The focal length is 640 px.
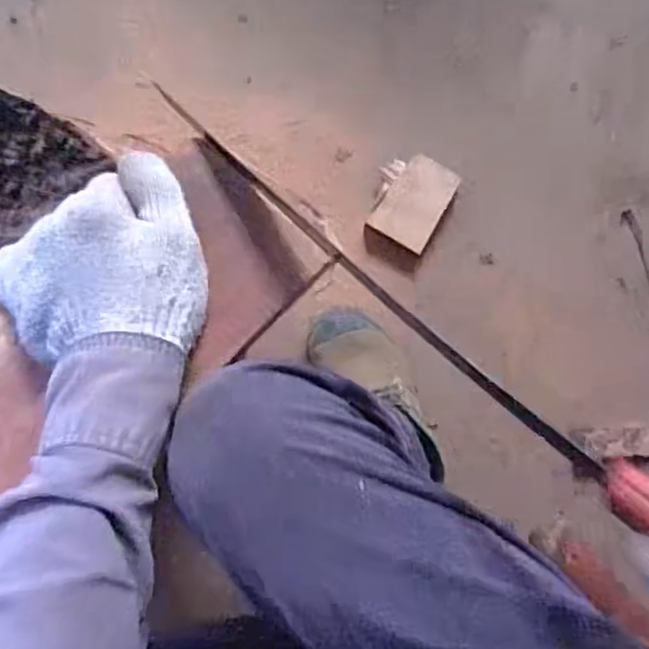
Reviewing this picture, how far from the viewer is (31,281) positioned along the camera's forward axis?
1.218ft

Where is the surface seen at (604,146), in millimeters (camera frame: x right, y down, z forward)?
(362, -229, 785)

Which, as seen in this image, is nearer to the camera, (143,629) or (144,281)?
(143,629)

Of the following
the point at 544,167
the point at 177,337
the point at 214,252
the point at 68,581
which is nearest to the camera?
the point at 68,581

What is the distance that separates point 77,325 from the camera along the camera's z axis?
1.198 feet

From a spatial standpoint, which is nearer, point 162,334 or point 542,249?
point 162,334

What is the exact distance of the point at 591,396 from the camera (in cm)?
83.1

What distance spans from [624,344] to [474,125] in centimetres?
34.7

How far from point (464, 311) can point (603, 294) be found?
189mm

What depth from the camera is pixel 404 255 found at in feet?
2.591

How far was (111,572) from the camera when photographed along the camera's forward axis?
0.312 meters

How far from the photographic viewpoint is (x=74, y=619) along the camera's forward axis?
0.966ft

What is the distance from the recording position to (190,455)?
13.85 inches

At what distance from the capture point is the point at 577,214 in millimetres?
801

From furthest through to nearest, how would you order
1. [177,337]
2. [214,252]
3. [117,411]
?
[214,252], [177,337], [117,411]

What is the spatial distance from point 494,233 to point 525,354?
0.550ft

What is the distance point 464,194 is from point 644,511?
0.583m

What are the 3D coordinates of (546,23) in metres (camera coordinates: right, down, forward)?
(0.291, -0.395, 0.790)

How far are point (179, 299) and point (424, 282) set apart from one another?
1.525ft

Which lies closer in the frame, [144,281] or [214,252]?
[144,281]

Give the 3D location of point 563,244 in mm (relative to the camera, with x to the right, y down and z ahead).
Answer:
(313, -104, 812)

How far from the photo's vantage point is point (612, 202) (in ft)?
2.594

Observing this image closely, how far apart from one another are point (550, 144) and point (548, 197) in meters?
0.069
